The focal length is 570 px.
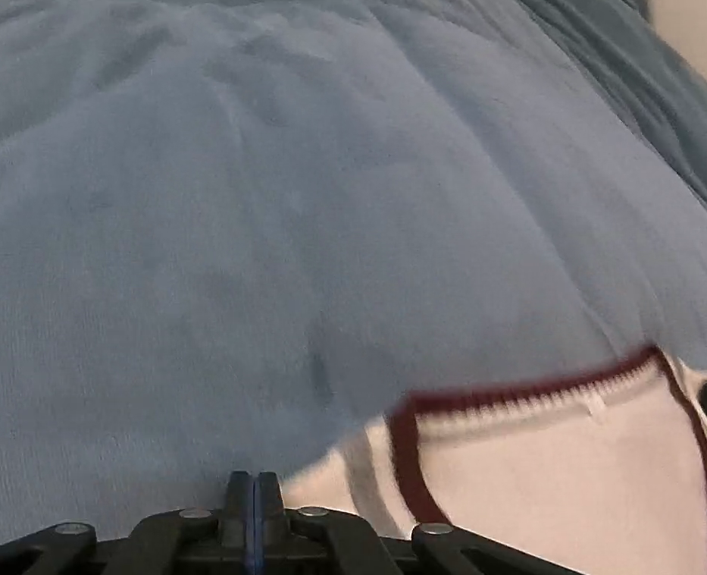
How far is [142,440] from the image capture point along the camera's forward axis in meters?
0.141

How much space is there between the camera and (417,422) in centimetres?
17.6

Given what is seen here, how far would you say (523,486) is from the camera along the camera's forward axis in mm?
176

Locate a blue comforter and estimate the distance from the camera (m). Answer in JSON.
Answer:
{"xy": [177, 206], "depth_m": 0.201}

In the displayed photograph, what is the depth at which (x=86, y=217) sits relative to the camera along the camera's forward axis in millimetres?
182

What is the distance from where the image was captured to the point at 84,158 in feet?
0.661

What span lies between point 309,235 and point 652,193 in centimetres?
28.2

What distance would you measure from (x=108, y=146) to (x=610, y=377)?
0.236 meters

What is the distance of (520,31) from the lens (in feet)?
1.688

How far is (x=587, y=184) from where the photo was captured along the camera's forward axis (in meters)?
0.331

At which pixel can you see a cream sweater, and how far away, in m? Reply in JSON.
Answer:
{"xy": [556, 487], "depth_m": 0.180}

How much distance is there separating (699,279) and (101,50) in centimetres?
38.3

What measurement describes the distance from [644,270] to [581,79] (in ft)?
0.994

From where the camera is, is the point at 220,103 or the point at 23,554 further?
the point at 220,103

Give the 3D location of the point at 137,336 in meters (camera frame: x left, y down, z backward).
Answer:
(0.065, 0.014, -0.161)

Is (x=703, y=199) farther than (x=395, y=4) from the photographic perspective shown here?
Yes

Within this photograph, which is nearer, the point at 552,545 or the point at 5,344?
the point at 5,344

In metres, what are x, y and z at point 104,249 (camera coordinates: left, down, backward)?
(0.083, -0.014, -0.177)

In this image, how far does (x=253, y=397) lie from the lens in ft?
0.540
